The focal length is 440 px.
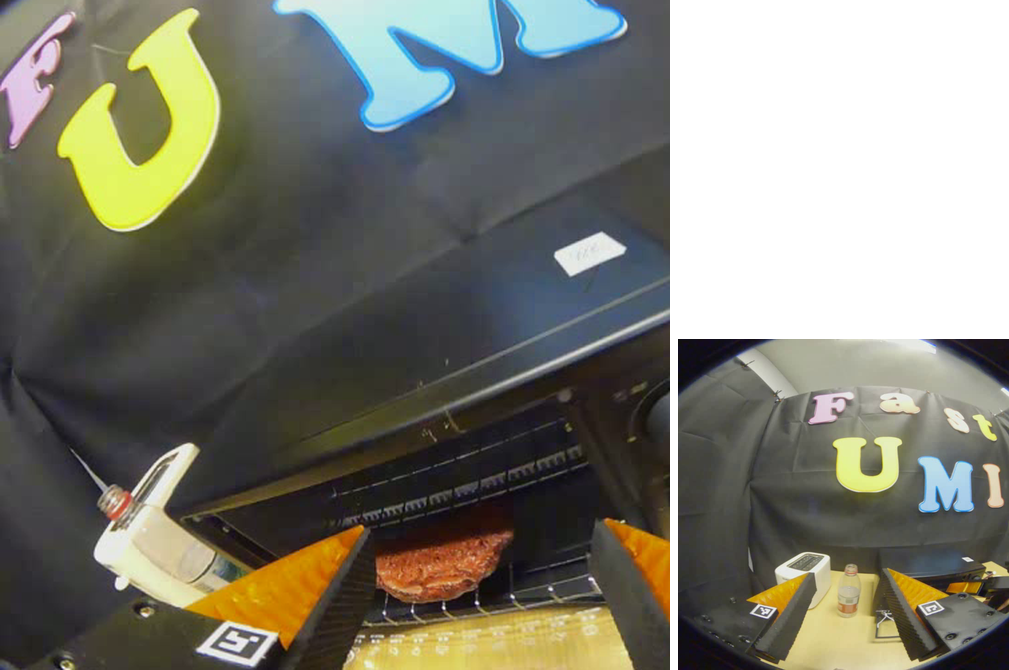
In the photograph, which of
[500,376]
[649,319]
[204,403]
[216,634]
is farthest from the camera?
[204,403]

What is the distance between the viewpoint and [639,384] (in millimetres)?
109

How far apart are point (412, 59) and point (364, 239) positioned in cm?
24.2

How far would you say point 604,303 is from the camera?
12.6cm

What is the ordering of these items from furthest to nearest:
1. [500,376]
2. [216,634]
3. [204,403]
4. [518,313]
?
[204,403]
[518,313]
[500,376]
[216,634]

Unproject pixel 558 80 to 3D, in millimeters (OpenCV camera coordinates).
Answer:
(199, -307, 329)

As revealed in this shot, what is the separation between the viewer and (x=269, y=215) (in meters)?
0.505

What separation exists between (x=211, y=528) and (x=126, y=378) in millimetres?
531

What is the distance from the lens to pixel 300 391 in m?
0.258

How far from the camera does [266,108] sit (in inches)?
17.60

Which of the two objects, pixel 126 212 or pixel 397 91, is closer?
pixel 397 91

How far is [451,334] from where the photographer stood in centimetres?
18.8

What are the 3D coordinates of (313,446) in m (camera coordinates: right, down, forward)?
(-0.011, 0.053, 0.179)

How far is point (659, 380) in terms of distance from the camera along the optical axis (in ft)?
0.347

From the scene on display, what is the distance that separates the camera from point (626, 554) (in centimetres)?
8.8

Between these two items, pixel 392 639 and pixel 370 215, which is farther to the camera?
pixel 370 215

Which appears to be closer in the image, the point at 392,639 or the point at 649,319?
the point at 649,319

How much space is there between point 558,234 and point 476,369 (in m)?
0.134

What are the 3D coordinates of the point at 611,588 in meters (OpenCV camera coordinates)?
(0.075, 0.087, 0.087)

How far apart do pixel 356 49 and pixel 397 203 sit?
219 mm

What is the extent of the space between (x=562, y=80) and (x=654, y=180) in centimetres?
15.8

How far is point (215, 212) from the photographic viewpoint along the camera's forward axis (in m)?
0.525

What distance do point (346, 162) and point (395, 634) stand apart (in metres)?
0.503
